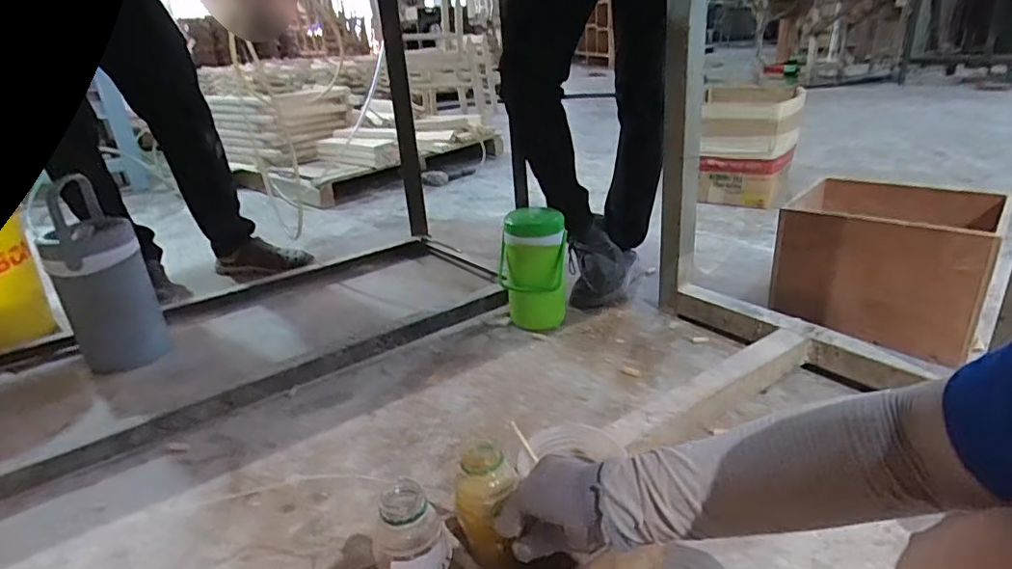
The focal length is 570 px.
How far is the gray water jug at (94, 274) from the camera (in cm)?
112.6
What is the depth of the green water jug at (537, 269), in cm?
119.6
